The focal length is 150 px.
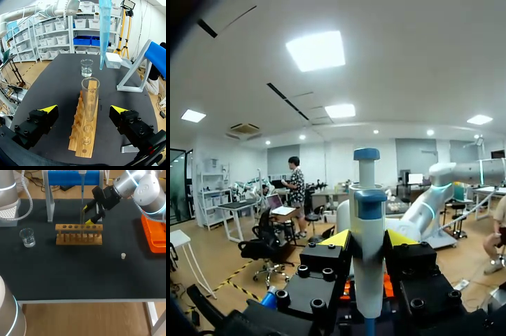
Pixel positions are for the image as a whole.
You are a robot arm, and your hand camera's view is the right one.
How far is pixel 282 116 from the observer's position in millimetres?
3099

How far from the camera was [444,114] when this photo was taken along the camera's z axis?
2.788 meters

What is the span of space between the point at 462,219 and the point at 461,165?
7.612 feet

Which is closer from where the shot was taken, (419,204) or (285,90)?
(419,204)

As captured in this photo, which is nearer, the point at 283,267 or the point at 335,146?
the point at 283,267

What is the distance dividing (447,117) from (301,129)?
393.3cm

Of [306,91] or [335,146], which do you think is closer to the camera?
[306,91]

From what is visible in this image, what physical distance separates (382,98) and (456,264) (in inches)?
118.61

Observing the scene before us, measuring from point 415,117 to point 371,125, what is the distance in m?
1.202

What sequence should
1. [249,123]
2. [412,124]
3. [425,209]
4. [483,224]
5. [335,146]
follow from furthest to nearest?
[335,146] > [412,124] > [249,123] > [483,224] > [425,209]

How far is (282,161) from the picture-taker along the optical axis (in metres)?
5.718

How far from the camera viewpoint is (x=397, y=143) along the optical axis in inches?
202.56

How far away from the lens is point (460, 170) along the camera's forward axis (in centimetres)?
43.4

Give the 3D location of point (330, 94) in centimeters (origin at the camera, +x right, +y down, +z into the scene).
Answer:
(-17.6, -128.4, 240.4)

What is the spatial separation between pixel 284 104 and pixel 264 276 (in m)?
2.850

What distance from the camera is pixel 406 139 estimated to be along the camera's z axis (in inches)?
200.91

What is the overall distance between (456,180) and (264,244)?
1.701m

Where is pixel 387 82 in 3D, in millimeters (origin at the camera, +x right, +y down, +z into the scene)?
(701, -1356, 1949)

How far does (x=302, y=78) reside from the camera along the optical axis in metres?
1.852

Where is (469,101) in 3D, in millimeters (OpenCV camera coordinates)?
(2512, -1423, 1849)

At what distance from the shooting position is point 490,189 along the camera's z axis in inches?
76.28

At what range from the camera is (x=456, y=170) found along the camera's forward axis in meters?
0.447

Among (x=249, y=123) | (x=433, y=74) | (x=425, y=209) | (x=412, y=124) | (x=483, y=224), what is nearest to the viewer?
(x=425, y=209)
